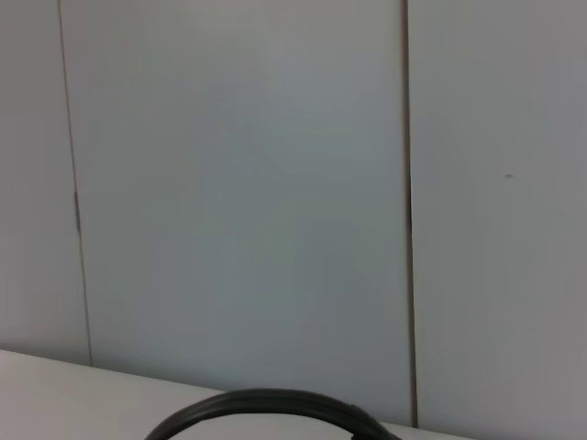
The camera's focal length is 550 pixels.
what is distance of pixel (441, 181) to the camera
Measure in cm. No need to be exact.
45 cm

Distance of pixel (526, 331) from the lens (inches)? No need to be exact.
17 in

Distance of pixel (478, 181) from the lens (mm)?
436 mm

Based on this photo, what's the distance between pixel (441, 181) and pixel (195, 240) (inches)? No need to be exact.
10 in

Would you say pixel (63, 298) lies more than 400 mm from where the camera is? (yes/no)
yes

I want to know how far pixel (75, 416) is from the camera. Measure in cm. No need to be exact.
52 cm

